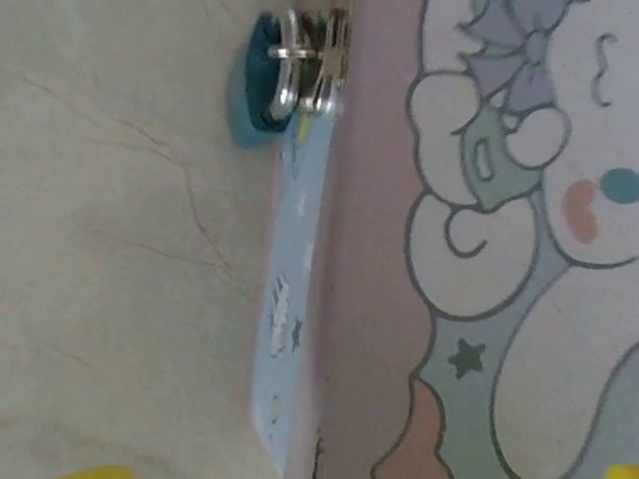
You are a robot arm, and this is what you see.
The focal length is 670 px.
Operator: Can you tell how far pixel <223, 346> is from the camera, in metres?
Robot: 0.16 metres.
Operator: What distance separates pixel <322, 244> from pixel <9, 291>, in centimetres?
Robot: 9 centimetres.
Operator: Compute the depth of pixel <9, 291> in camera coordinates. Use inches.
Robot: 6 inches.
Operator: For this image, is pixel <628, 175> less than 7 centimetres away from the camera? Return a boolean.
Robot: False
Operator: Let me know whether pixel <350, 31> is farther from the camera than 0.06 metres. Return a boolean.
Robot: True
